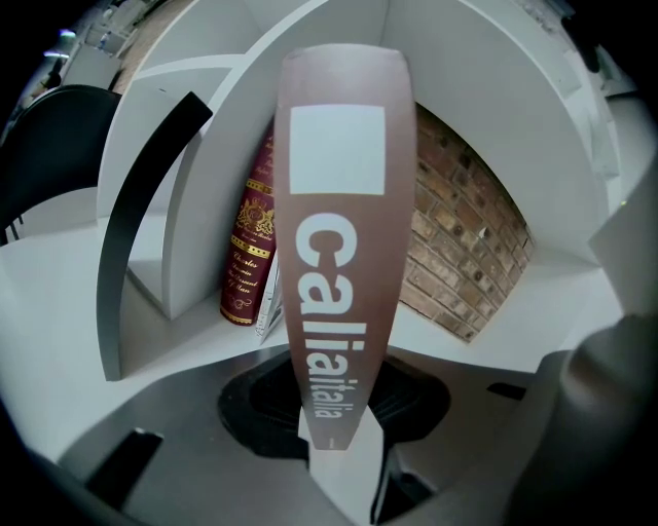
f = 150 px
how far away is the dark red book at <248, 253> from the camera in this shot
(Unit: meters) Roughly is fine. Around 0.15 m
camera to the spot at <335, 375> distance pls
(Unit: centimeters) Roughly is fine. Around 7 cm
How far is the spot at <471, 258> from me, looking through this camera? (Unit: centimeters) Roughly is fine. Around 38 cm
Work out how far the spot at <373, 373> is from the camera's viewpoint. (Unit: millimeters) Around 66 mm
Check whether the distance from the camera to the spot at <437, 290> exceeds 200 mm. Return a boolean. True
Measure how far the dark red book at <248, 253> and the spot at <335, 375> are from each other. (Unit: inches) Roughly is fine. Around 5 in
